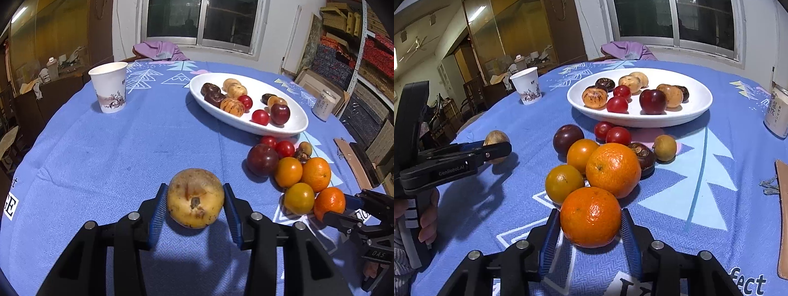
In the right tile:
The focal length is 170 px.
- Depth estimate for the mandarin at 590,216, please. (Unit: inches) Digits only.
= 4.0
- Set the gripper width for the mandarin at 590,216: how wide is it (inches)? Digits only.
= 1.6
